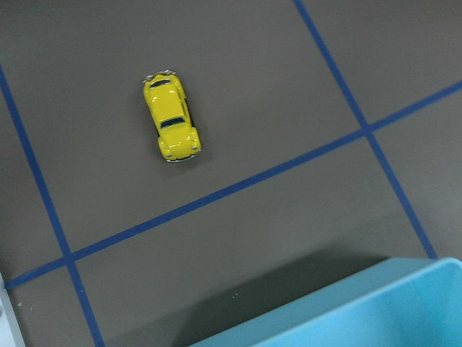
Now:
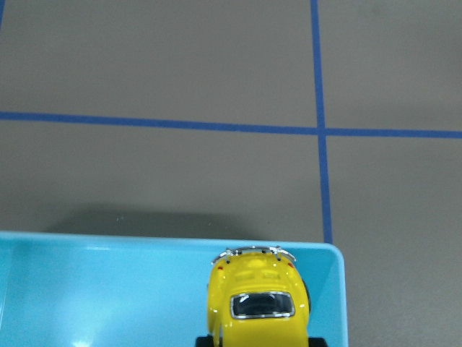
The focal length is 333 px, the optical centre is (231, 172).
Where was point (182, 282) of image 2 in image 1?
[313, 326]
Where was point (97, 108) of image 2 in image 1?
[161, 204]
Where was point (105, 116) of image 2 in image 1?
[172, 207]
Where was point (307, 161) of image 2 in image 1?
[371, 166]
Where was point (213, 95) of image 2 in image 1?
[258, 142]
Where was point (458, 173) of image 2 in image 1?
out of view
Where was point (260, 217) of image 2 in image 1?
[353, 238]
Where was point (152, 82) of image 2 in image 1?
[198, 156]
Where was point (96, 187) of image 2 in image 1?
[197, 277]
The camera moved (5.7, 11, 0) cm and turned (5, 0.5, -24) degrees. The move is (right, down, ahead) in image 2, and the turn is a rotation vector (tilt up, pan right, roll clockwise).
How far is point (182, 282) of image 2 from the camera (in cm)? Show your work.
Match in image 1: (313, 326)
Lens distortion: small
Corrected for the turn = (313, 326) rotated by (-5, -0.5, 24) degrees = (235, 383)
Disparity in y = 383 - 282 = 101 px
Pixels from centre = 383 - 172 = 211 px
Depth = (focal length · move down - pixels from centre · move ahead) / disparity = (333 · 11 - 211 · 0) / 101 = (3663 - 0) / 101 = 3663 / 101 = 36.3 cm
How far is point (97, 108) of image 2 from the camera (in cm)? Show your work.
Match in image 1: (161, 204)
Lens distortion: small
Corrected for the turn = (161, 204) rotated by (-5, -0.5, 24) degrees = (144, 201)
Disparity in y = 201 - 108 = 93 px
Pixels from centre = 201 - 172 = 29 px
Depth = (focal length · move down - pixels from centre · move ahead) / disparity = (333 · 11 - 29 · 0) / 93 = (3663 - 0) / 93 = 3663 / 93 = 39.4 cm
